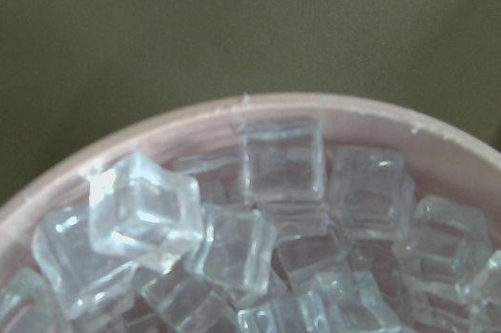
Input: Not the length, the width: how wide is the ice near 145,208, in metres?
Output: 0.032 m
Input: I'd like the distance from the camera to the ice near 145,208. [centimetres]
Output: 11.6 cm
